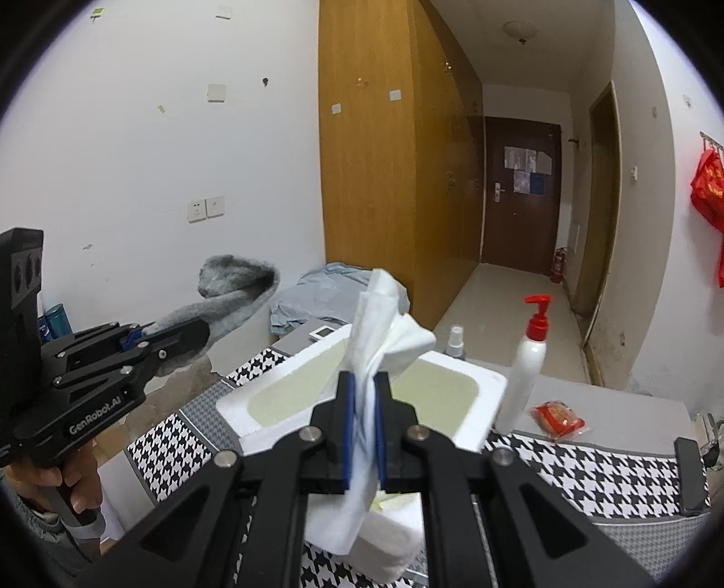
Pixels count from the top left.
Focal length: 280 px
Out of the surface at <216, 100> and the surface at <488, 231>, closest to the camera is the surface at <216, 100>.
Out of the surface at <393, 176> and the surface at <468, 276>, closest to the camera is the surface at <393, 176>.
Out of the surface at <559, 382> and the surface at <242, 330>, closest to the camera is the surface at <559, 382>.
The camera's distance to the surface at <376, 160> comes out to 4.2 feet.
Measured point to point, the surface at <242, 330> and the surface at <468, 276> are 8.2 feet apart.
